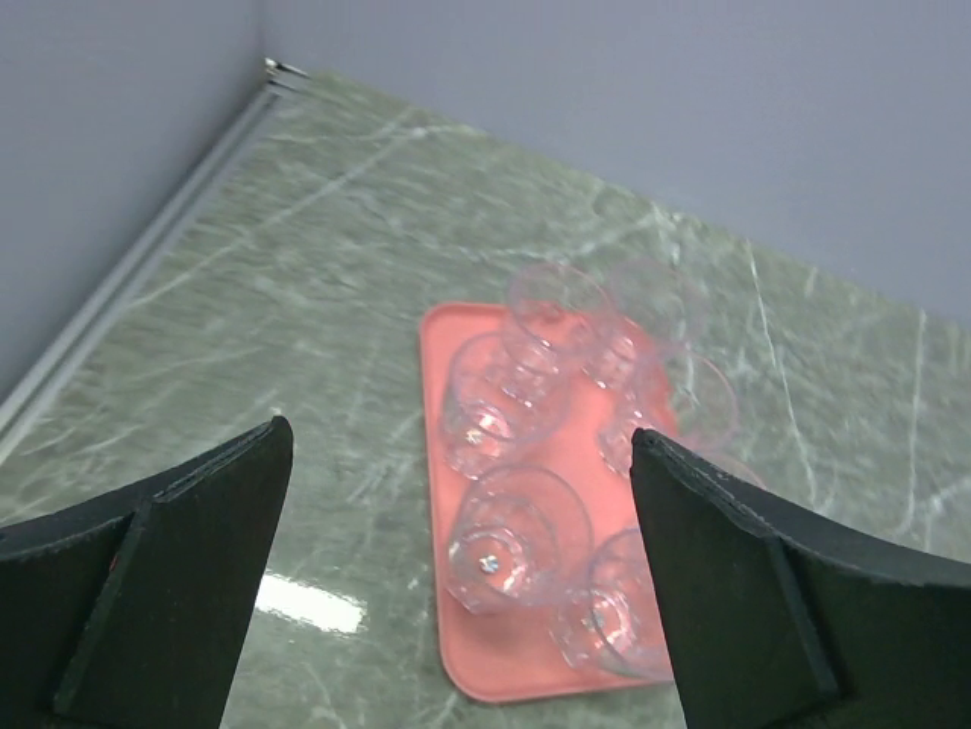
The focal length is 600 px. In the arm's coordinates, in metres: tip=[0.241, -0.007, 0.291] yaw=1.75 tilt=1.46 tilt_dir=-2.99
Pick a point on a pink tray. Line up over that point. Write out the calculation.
Pink tray: at (504, 659)
Spot straight below the gripper: (351, 626)
Offset right in the image ~ 0.101 m
Offset up in the image ~ -0.015 m
Image right, in the arm's axes = (cos(yaw), sin(yaw)) = (cos(1.75), sin(1.75)) = (-0.178, 0.984)
Image up, in the arm's axes = (-sin(yaw), cos(yaw)) = (-0.984, -0.178)
Move = offset right * image right + offset up * image up = 0.101 * (-0.178, 0.984) + (-0.015) * (-0.984, -0.178) = (-0.003, 0.102) m
Goal = tip + move = (0.241, -0.007) + (-0.003, 0.102) = (0.238, 0.095) m
Distance to move = sqrt((-0.003)**2 + 0.102**2) = 0.102 m
Already lined up (within 0.02 m)? 0.102 >= 0.02, so no
